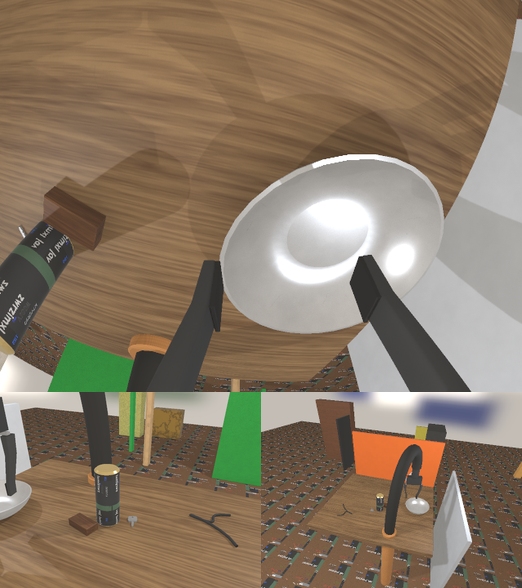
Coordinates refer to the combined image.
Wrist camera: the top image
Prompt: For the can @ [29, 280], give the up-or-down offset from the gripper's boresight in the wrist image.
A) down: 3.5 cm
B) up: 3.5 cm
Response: A

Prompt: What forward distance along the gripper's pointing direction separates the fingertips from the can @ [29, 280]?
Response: 0.6 cm

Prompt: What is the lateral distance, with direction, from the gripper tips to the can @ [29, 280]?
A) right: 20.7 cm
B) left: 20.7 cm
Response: B

